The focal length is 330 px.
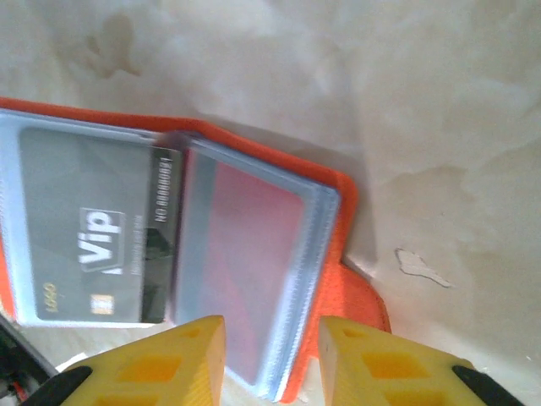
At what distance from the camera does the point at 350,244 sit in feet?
0.355

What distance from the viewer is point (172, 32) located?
131mm

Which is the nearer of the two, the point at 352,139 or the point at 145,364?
the point at 145,364

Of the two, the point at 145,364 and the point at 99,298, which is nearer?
the point at 145,364

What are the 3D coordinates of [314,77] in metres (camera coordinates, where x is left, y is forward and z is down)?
(-0.013, 0.102, -0.040)

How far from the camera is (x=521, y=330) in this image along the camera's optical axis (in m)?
0.086

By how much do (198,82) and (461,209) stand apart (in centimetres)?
10.2

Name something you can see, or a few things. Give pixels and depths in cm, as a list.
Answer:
- red card (245, 254): 11.8 cm

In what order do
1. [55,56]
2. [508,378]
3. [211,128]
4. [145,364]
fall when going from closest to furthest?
[145,364] → [508,378] → [211,128] → [55,56]

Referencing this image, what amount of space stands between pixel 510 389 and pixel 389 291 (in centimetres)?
4.0

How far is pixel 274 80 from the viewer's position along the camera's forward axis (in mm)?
110

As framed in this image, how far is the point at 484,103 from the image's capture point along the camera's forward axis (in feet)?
0.260

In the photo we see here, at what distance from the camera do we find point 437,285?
0.312 feet

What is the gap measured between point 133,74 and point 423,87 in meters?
0.125

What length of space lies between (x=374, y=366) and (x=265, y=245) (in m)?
0.053

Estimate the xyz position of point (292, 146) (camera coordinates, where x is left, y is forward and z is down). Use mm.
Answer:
(-7, 112, -20)

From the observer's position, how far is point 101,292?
0.454 ft

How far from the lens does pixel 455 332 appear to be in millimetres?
96
